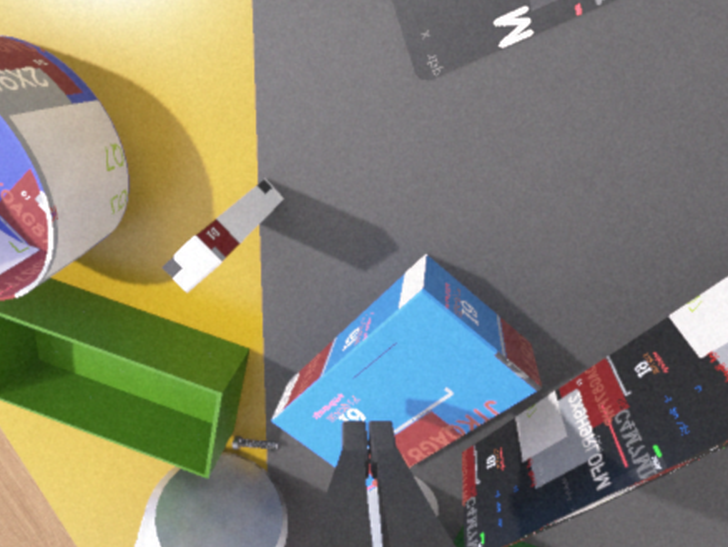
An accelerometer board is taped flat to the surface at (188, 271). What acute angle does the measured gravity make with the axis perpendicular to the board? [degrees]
About 1 degree

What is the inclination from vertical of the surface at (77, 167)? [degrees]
About 2 degrees

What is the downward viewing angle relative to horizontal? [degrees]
About 60 degrees

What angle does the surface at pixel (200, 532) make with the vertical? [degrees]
About 0 degrees

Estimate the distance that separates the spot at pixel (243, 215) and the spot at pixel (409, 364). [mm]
About 73 mm

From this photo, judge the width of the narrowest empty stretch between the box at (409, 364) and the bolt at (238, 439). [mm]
About 36 mm

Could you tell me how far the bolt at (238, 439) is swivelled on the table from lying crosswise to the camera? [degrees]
About 6 degrees

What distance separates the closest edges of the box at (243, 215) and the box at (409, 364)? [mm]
About 50 mm

